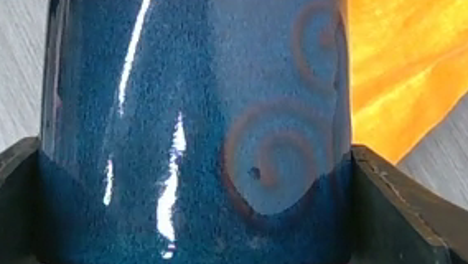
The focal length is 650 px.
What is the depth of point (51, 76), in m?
0.124
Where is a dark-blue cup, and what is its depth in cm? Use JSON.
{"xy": [195, 164], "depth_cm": 10.6}
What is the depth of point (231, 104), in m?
0.109
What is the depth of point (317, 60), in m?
0.120
